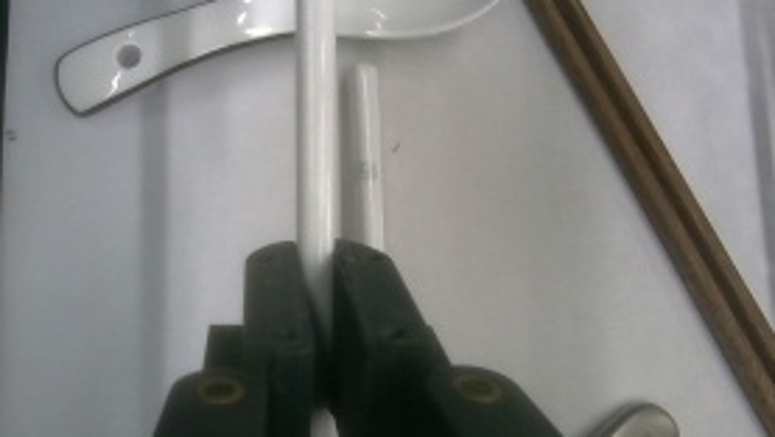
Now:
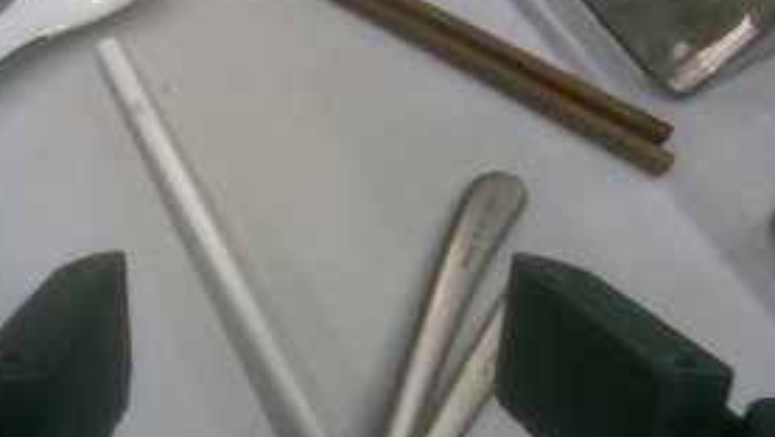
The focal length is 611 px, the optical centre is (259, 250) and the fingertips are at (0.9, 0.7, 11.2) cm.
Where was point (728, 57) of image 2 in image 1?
out of view
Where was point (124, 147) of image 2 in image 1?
[331, 203]
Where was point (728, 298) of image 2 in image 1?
out of view
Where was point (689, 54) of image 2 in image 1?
out of view
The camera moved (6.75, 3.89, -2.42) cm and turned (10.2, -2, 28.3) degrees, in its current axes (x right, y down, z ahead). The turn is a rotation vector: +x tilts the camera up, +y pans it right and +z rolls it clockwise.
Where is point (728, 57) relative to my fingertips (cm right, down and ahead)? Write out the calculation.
Same point in image 1: out of view, so can't triangulate
Depth by eye ≈ 19.4 cm
Right of the camera ≈ 15.1 cm
Down from the camera ≈ -6.2 cm
Offset = (right, down, depth) − fingertips = (15.1, -6.2, 19.4) − (0.9, 0.7, 11.2) = (14.2, -6.9, 8.2) cm
Between the fingers? no
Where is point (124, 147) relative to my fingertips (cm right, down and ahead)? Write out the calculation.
Same point in image 1: (331, 203)
Lens distortion: small
Corrected for the turn = (331, 203) rotated by (-10.2, 2, -28.3) degrees = (347, 274)
Parallax in x = 347 − 124 = 223 px
Pixels from centre = 347 − 259 = 88 px
Depth = (focal length × move right − pixels from centre × move ahead) ÷ parallax = (611 × 6.75 − 88 × (-2.42)) ÷ 223 = (4124.25 − (-212.96)) ÷ 223 = 4337.21 ÷ 223 = 19.4 cm
Right of the camera = (x − centre x) × depth ÷ focal length = (124 − 259) × 19.4 ÷ 611 = -4.3 cm
Down from the camera = (y − centre y) × depth ÷ focal length = (147 − 250) × 19.4 ÷ 611 = -3.3 cm
Offset = (right, down, depth) − fingertips = (-4.3, -3.3, 19.4) − (0.9, 0.7, 11.2) = (-5.2, -4.0, 8.2) cm
Between the fingers? no
